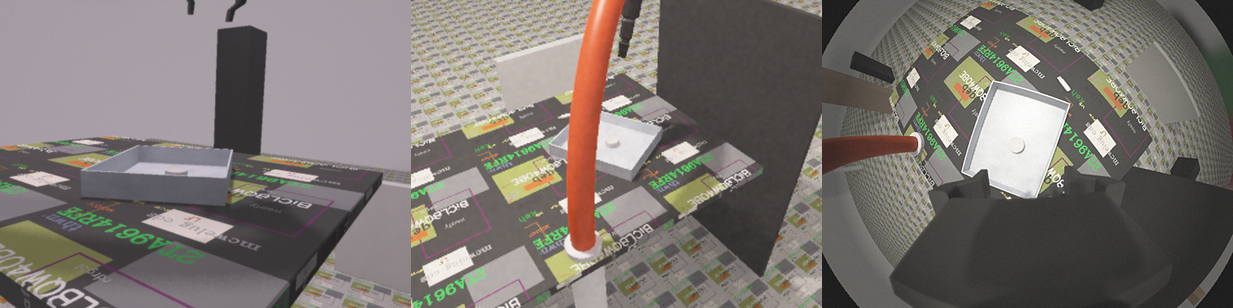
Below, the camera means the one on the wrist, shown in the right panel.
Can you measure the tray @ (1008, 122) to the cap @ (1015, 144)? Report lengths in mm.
71

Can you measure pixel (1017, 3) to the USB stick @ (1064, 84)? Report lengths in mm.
1821

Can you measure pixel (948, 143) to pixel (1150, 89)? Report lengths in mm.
1626

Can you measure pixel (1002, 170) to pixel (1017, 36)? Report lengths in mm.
472

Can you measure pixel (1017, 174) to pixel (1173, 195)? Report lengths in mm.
565

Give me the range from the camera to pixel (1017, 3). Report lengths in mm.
1036

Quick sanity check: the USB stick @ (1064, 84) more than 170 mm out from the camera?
Yes

